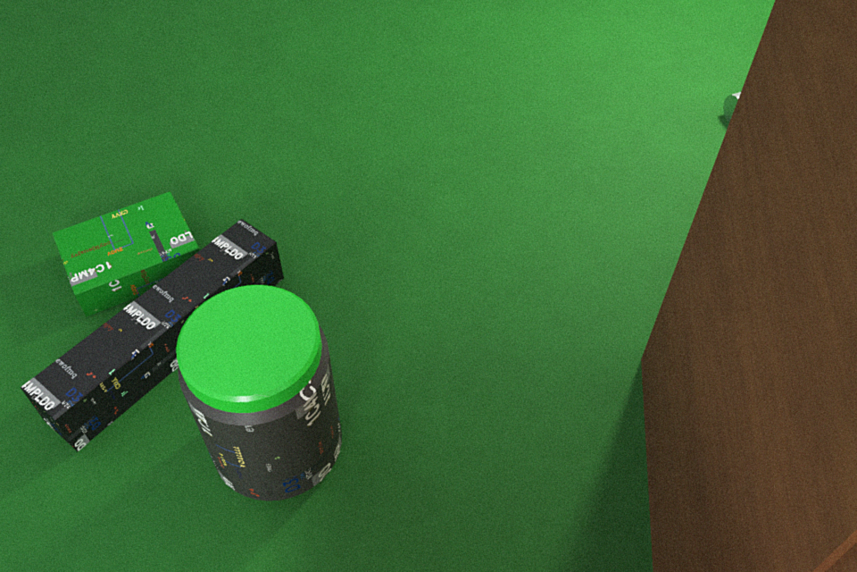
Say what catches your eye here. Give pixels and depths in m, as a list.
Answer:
- box [145,337]: 0.528 m

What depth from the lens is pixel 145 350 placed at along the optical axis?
1.727 feet

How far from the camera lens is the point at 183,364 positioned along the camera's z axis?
0.42 metres

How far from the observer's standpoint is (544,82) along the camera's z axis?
76.2cm

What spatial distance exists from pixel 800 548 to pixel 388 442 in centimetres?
29.6

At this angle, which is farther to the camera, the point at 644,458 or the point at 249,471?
the point at 644,458

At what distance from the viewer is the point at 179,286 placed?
55.5 cm

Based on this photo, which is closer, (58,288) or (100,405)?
(100,405)

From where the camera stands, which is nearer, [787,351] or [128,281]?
[787,351]

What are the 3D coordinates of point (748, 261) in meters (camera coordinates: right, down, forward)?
(0.139, -0.011, 0.356)

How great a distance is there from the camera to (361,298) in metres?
0.60

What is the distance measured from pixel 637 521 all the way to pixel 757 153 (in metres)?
0.24

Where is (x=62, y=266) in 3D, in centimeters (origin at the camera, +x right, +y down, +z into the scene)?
(-27.7, -1.5, 62.0)

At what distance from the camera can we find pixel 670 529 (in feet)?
1.46

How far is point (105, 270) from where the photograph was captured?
0.58 m

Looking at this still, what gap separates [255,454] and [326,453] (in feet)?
0.18

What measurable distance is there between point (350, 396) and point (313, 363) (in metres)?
0.12

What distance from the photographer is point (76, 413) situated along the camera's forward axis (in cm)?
50.3
